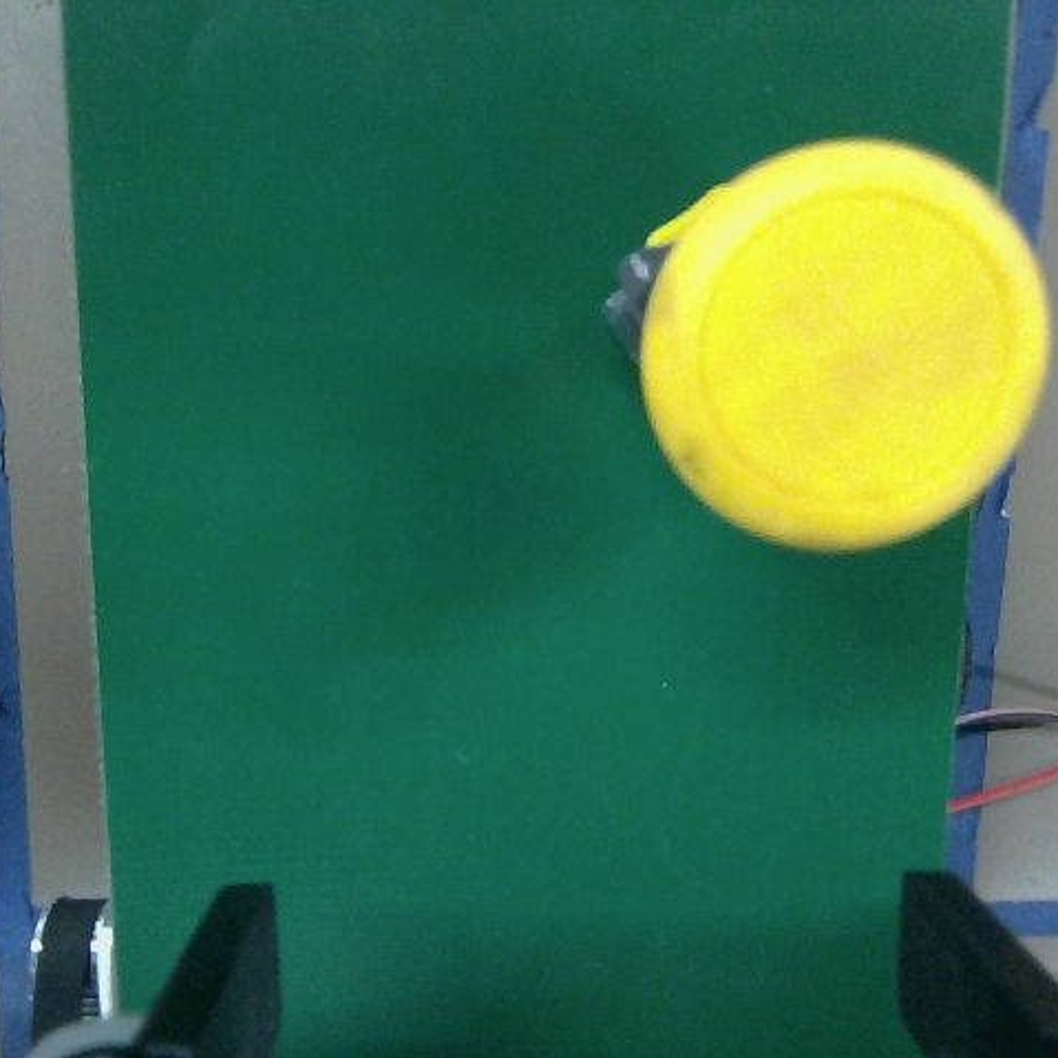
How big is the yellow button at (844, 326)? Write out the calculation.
True span ~ 5.7 cm
Edges: (844, 142), (844, 548)
Apparent span = 548 - 142 = 406 px
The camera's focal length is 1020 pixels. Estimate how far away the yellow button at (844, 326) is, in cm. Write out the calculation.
Distance from the camera = focal length * true span / apparent span = 1020 * 5.7 / 406 = 14.3 cm
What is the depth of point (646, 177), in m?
0.16
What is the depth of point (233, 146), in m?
0.16
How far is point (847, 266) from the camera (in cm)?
13.7
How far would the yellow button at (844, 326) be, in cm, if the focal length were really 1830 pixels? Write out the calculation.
Distance from the camera = focal length * true span / apparent span = 1830 * 5.7 / 406 = 25.7 cm
